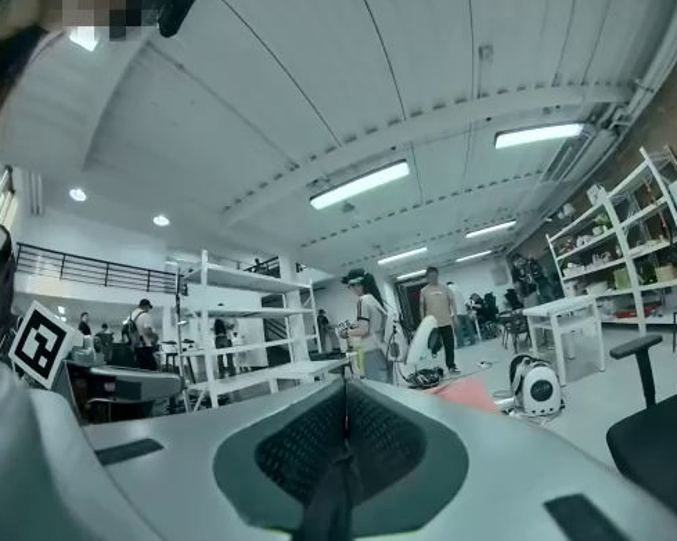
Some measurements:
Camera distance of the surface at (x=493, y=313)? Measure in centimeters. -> ~488.1 centimeters
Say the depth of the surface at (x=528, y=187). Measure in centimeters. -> ~306.0 centimeters
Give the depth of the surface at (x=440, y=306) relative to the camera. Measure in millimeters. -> ~3136 millimeters
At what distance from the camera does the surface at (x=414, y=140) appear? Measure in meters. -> ~2.192 meters
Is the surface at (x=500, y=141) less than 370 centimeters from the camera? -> Yes
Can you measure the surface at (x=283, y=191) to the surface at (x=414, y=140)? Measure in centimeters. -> ~169.9 centimeters
